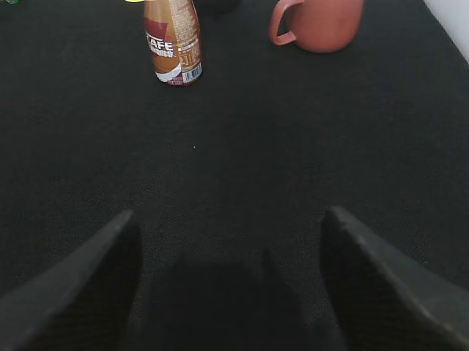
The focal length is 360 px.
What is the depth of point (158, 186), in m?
0.306
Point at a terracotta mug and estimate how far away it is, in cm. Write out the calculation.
Location: (322, 22)
Edges: (270, 26), (358, 26)
Apparent size = 358 - 270 = 88 px
Real size ~ 9.8 cm
Distance from the camera = focal length * real size / apparent size = 360 * 9.8 / 88 = 40.1 cm
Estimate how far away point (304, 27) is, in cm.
41.0
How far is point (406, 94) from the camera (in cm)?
36.8
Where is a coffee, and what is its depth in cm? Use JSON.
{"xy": [172, 44], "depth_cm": 35.7}
